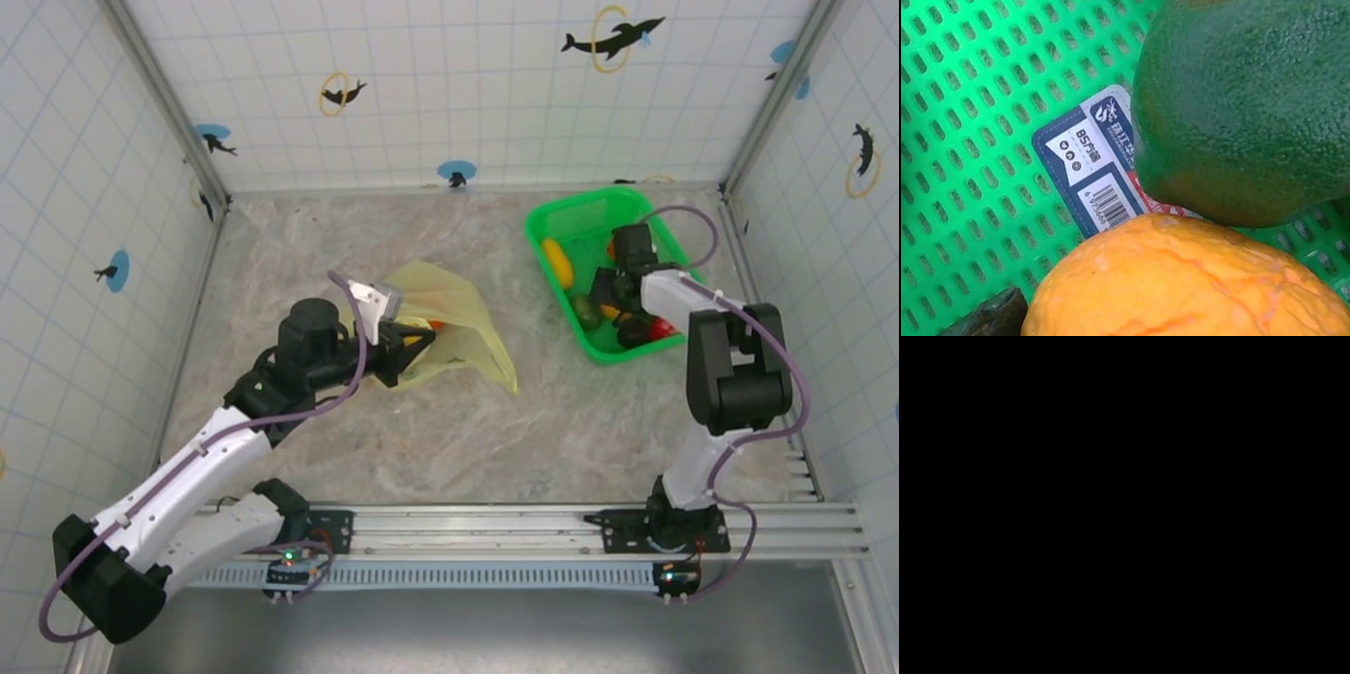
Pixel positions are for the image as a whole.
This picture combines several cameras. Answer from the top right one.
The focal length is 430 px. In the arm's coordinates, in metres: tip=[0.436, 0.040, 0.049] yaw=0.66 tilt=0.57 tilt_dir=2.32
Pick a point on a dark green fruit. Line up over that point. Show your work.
Dark green fruit: pixel (1305, 55)
Going straight down, the gripper lands at: (1192, 311)
Gap right in the picture ≈ 0.021 m
Gap up in the picture ≈ 0.050 m
Picture right, in the arm's axes = (cos(yaw), sin(yaw)) = (cos(0.66), sin(0.66)) = (0.790, 0.613)
Picture up, in the arm's axes = (-sin(yaw), cos(yaw)) = (-0.613, 0.790)
Move = gap right * picture right + gap up * picture up = 0.021 * (0.790, 0.613) + 0.050 * (-0.613, 0.790) = (-0.014, 0.052) m
Goal = tip + move = (0.436, 0.040) + (-0.014, 0.052) = (0.422, 0.092) m
Length of the move = sqrt((-0.014)^2 + 0.052^2) = 0.054 m
Lined up before the move (within 0.02 m)? 0.054 >= 0.02, so no
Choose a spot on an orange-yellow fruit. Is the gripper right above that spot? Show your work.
Orange-yellow fruit: pixel (1190, 320)
Going straight down, the gripper lands at: (1192, 311)
Gap right in the picture ≈ 0.001 m
Gap up in the picture ≈ 0.004 m
Picture right, in the arm's axes = (cos(yaw), sin(yaw)) = (cos(0.66), sin(0.66)) = (0.790, 0.613)
Picture up, in the arm's axes = (-sin(yaw), cos(yaw)) = (-0.613, 0.790)
Move = gap right * picture right + gap up * picture up = 0.001 * (0.790, 0.613) + 0.004 * (-0.613, 0.790) = (-0.002, 0.004) m
Goal = tip + move = (0.436, 0.040) + (-0.002, 0.004) = (0.434, 0.044) m
Length of the move = sqrt((-0.002)^2 + 0.004^2) = 0.004 m
Lined up (within 0.02 m)? 0.004 < 0.02, so yes
